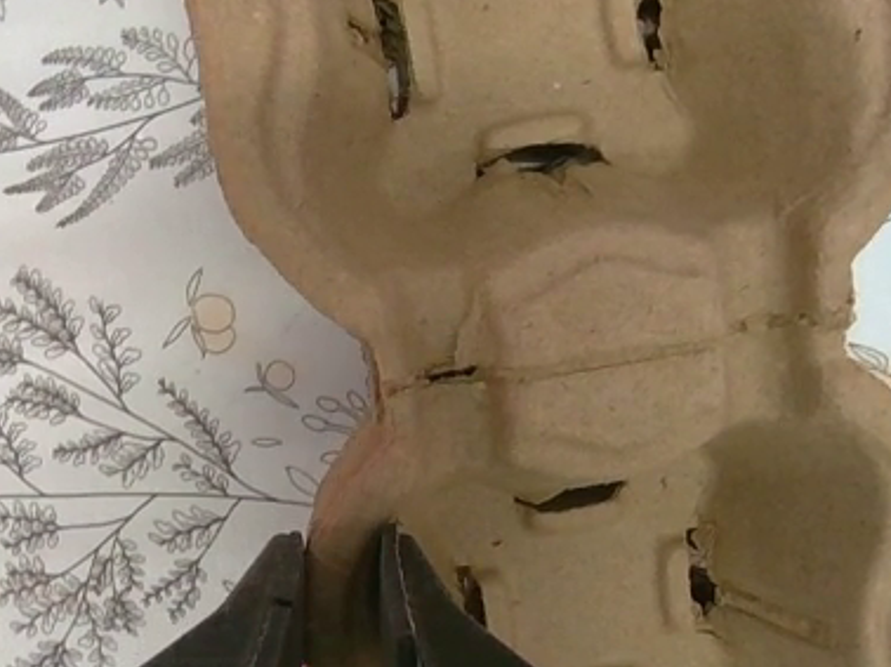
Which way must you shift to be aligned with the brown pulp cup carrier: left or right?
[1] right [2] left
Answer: 1
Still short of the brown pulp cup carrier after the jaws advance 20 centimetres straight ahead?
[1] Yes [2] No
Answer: 2
